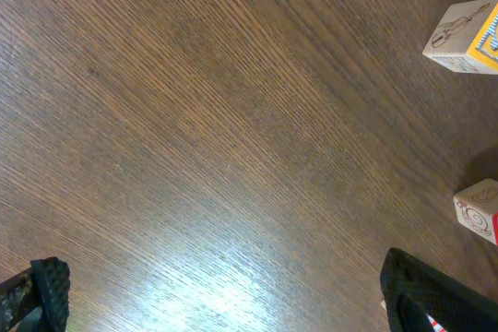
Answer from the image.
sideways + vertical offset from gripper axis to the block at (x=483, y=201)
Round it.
right 19 cm, down 4 cm

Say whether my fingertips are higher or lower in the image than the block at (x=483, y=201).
lower

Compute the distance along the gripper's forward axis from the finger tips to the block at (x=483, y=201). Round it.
11 cm

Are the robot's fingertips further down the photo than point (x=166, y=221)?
yes

